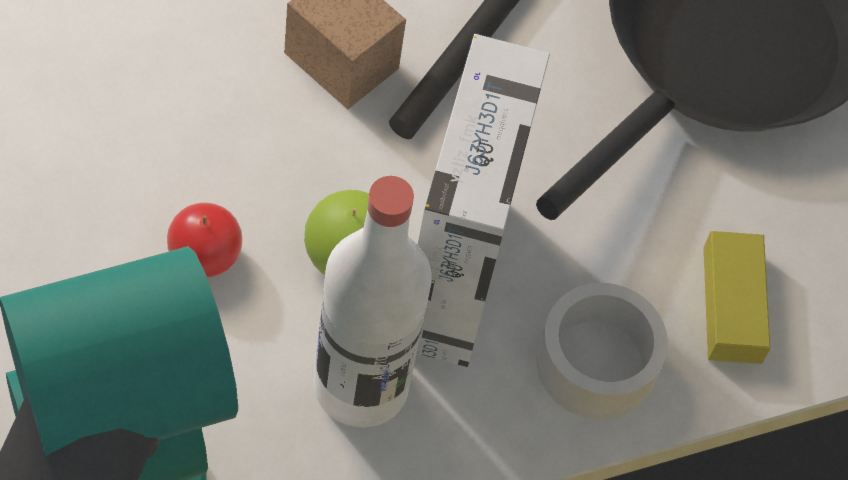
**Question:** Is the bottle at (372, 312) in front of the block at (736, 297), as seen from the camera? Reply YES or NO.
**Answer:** YES

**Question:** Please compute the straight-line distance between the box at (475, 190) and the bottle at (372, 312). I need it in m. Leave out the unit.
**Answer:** 0.11

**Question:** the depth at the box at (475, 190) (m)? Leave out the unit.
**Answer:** 1.47

